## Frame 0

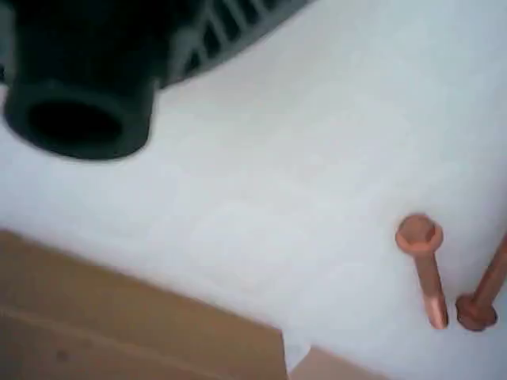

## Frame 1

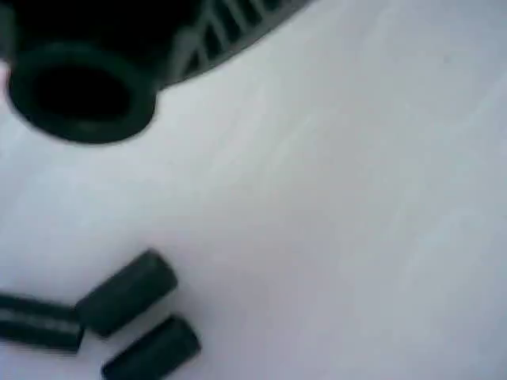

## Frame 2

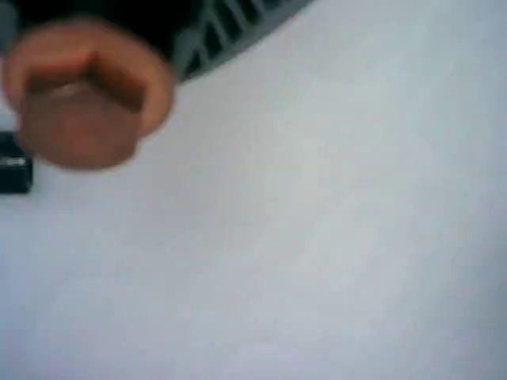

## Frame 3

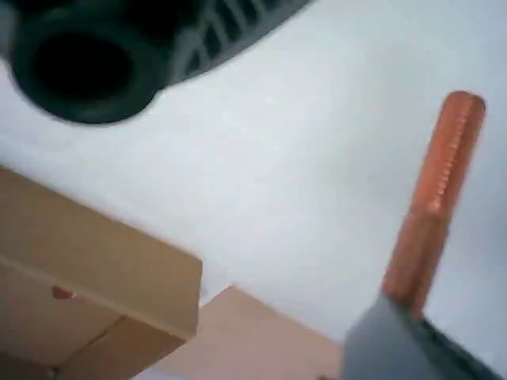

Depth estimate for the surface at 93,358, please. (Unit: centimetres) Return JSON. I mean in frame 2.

{"result_cm": 20.2}

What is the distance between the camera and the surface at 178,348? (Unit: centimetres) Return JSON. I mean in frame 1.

{"result_cm": 26.1}

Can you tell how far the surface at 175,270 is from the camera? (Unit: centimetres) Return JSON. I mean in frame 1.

{"result_cm": 28.7}

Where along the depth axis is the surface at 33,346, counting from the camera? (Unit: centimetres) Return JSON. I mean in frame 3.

{"result_cm": 22.6}

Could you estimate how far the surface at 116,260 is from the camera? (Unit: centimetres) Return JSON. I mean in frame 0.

{"result_cm": 28.7}

